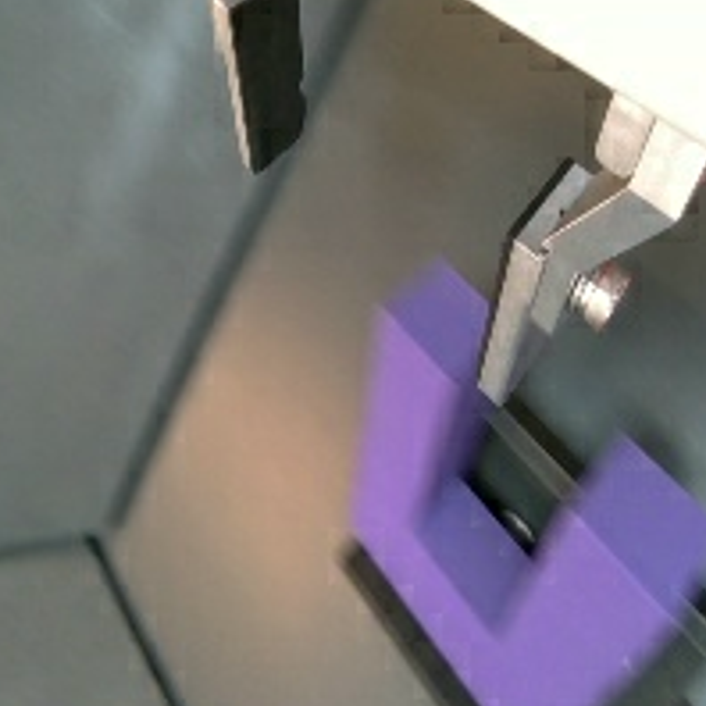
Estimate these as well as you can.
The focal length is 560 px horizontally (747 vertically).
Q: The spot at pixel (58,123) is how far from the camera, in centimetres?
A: Its depth is about 29.7 centimetres.
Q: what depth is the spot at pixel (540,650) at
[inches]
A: About 6.8 inches from the camera.
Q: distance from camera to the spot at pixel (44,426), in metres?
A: 0.339 metres from the camera.
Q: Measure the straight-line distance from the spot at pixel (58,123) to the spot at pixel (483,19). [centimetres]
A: Close to 22.5 centimetres.
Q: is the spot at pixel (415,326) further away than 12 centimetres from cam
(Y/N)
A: Y
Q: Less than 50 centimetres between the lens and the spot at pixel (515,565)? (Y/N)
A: Y
